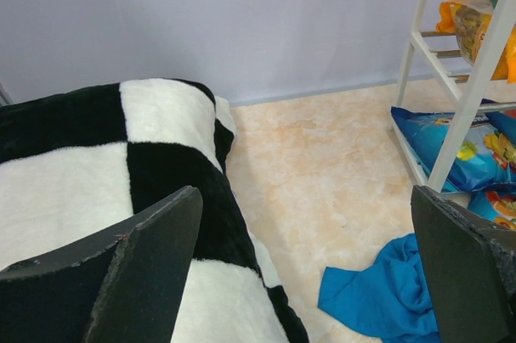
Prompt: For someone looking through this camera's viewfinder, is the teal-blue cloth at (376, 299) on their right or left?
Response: right

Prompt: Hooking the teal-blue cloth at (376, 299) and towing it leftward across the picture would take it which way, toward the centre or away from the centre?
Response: toward the centre

